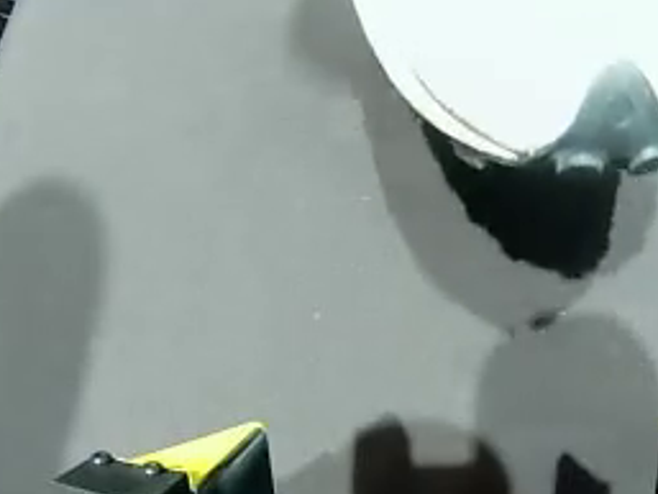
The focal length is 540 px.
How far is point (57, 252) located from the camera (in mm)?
274

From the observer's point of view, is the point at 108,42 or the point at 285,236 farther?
the point at 108,42

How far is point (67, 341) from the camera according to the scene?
0.253 meters

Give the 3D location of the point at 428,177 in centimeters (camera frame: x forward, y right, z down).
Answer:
(23.1, 4.3, -3.0)

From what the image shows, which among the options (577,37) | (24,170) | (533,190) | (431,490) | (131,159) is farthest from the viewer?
(24,170)

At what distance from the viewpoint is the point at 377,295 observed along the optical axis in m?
0.219

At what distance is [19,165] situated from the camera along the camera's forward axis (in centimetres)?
30.9

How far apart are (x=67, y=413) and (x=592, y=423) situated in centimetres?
23.8

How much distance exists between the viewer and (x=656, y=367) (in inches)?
7.01

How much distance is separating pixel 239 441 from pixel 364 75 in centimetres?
20.1

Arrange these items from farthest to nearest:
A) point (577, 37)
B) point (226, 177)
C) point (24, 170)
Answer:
point (24, 170) → point (226, 177) → point (577, 37)

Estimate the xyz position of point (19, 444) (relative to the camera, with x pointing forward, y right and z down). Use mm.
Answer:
(241, -171, 100)

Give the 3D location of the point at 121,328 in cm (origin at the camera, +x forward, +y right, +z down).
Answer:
(24.6, -10.1, 3.8)

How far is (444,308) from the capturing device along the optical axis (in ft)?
0.689

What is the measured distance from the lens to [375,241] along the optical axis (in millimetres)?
227

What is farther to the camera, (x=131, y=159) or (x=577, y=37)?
(x=131, y=159)

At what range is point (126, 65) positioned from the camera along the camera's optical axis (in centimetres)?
31.1

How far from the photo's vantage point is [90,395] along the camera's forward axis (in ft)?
0.785

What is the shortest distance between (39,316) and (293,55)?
0.194 m

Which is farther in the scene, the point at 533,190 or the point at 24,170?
the point at 24,170

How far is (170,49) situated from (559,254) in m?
0.247

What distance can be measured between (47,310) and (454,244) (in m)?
0.212

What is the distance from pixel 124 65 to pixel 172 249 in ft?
0.455
